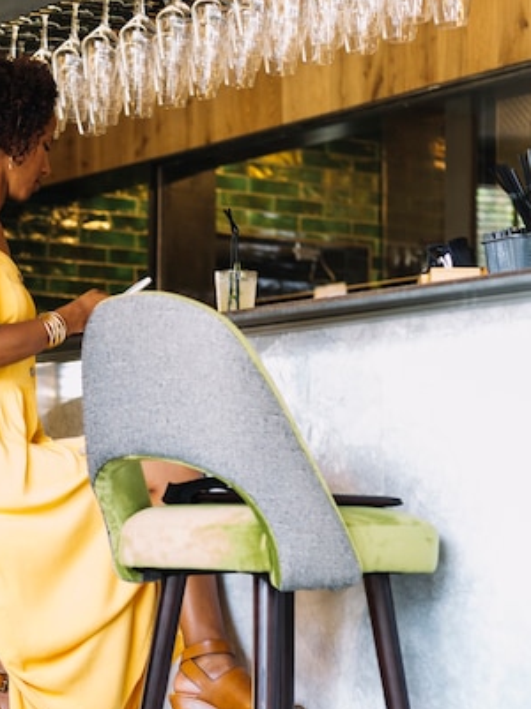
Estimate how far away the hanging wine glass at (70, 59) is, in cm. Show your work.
Edges: (72, 4), (83, 132)
Physical size ≈ 30.6 cm
Apparent size = √((83 - 72)² + (132 - 4)²) = 128 px
Focal length ≈ 1660 px
Distance = focal length × physical size / apparent size = 1660 × 30.6 / 128 = 396.8 cm
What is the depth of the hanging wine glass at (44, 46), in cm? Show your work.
Edges: (47, 11), (50, 68)
Physical size ≈ 14.4 cm
Apparent size = √((50 - 47)² + (68 - 11)²) = 57 px
Distance = focal length × physical size / apparent size = 1660 × 14.4 / 57 = 419.4 cm
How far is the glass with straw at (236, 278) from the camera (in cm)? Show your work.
Edges: (229, 208), (229, 313)
Physical size ≈ 20.0 cm
Apparent size = 313 - 208 = 105 px
Distance = focal length × physical size / apparent size = 1660 × 20.0 / 105 = 316.2 cm
